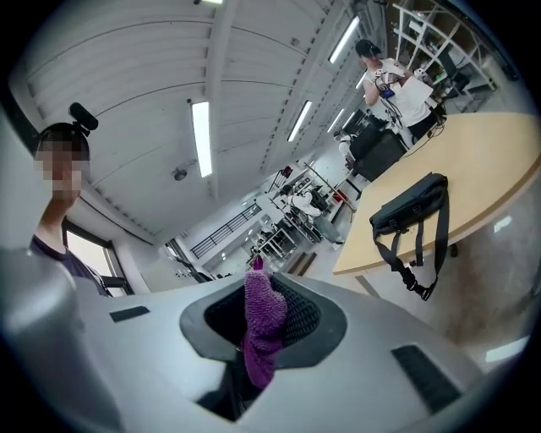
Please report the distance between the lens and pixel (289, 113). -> 98.7 in
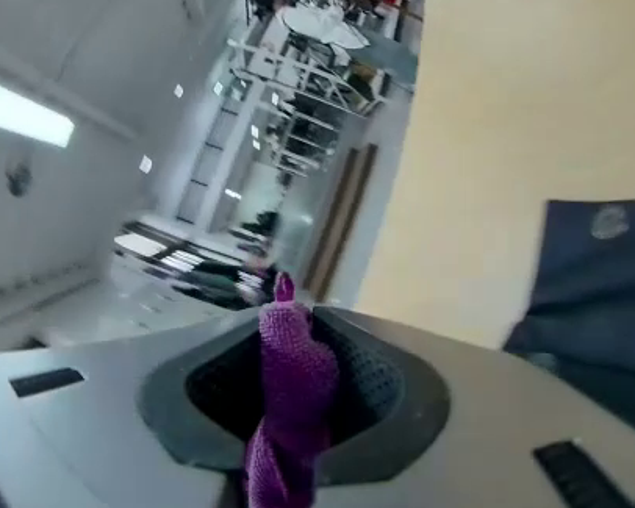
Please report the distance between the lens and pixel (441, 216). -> 9.6 in
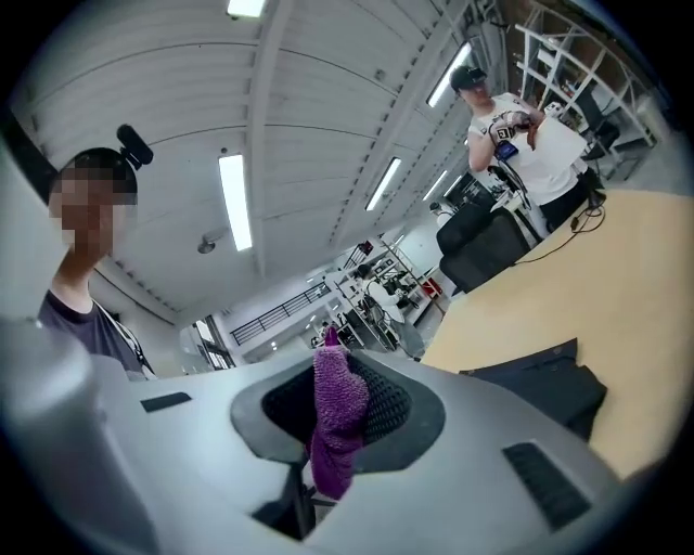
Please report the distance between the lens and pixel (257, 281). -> 122.4 in
